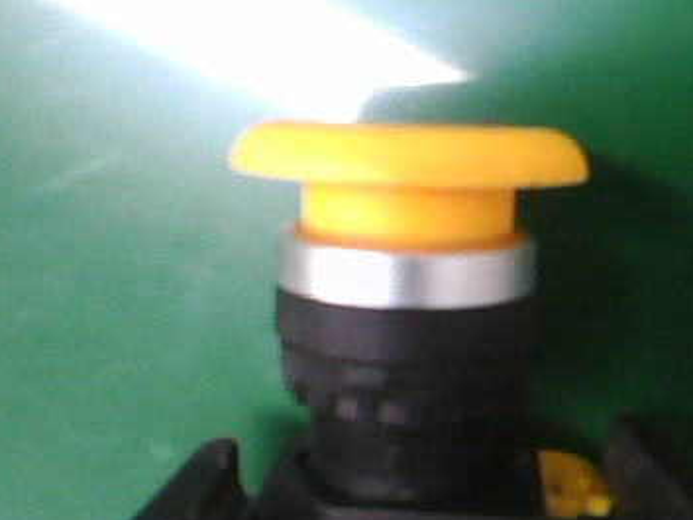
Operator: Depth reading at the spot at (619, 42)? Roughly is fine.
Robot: 5 inches
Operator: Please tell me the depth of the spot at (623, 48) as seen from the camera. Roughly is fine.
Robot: 5 inches
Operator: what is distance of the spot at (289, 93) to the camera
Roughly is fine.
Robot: 5 inches
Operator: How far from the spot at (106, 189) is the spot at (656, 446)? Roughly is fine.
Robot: 3 inches
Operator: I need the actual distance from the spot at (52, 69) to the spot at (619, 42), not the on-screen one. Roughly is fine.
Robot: 3 inches
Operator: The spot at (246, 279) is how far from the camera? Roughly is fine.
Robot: 5 inches
